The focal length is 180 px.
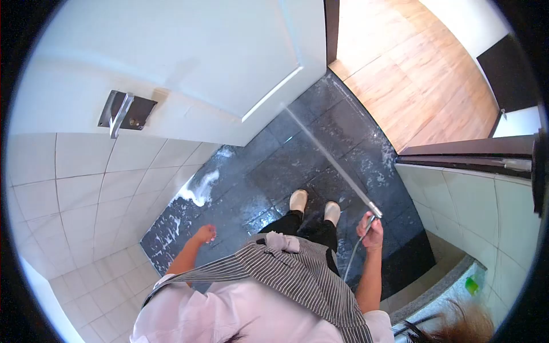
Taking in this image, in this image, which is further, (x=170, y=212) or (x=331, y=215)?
(x=170, y=212)

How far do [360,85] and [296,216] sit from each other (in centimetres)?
99.8

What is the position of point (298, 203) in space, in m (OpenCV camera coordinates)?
(0.149, 0.207, 1.183)

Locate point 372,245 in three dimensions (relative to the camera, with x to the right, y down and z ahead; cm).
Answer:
(29.3, 22.4, 45.2)

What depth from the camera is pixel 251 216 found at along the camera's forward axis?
53.98 inches

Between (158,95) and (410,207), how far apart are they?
1528 mm

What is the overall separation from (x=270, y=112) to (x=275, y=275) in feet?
3.266

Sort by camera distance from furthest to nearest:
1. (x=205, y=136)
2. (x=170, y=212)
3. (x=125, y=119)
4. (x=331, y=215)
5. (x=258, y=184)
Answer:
(x=170, y=212) > (x=258, y=184) > (x=331, y=215) > (x=205, y=136) > (x=125, y=119)

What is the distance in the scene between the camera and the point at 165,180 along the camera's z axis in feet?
3.964

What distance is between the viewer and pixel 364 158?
1097 mm

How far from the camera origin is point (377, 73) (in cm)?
98.0

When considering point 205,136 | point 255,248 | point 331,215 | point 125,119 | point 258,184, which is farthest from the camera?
point 258,184

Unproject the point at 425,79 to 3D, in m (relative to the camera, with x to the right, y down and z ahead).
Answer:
(1.199, -0.756, 0.877)

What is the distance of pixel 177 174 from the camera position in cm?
128.9

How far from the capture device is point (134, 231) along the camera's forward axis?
1.394m

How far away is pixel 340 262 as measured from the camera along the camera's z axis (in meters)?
1.168

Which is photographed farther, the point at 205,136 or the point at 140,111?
the point at 205,136

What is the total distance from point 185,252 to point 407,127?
4.669 ft

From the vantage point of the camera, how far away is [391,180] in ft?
3.447

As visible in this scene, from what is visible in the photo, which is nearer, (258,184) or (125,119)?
(125,119)

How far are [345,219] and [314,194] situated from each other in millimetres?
298

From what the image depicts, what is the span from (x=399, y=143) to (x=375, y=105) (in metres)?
0.308

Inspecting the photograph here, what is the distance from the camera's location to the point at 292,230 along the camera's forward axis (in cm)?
106.6
